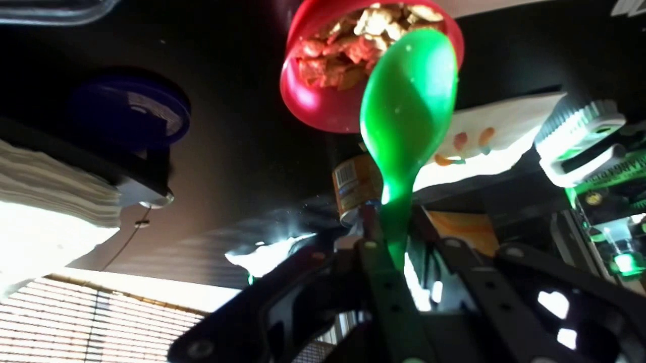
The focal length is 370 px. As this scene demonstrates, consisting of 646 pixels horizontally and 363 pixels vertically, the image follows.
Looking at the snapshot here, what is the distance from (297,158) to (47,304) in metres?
1.008

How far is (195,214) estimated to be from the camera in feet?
1.631

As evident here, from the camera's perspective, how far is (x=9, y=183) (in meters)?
0.251

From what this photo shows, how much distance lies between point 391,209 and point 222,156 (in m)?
0.274

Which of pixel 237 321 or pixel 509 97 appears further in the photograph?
pixel 509 97

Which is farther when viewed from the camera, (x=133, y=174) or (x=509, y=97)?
(x=509, y=97)

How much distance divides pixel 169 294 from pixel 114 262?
26.22 inches

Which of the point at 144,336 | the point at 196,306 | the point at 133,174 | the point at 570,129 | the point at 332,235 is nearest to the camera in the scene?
the point at 133,174

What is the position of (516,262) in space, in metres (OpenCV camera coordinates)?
(0.059, 0.024, 0.115)

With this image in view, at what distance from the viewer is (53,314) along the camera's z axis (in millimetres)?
1020

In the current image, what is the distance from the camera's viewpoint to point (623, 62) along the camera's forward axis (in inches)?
13.72

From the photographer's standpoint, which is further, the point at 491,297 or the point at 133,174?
the point at 133,174

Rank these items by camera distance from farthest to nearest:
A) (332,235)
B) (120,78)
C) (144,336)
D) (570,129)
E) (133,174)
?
(144,336) → (332,235) → (570,129) → (133,174) → (120,78)

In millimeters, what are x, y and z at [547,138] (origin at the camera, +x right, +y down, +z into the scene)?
(272, -56, 455)

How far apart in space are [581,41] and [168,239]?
1.833ft

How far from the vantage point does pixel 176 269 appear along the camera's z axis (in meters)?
0.715

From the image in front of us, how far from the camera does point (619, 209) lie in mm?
432

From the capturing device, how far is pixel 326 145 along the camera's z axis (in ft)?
1.303

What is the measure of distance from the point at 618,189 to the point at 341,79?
1.207ft

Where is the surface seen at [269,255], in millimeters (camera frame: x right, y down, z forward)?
(-106, 134, 691)

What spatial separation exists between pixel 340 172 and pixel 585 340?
337 millimetres

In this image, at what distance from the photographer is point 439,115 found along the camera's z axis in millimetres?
132

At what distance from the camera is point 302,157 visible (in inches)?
16.16
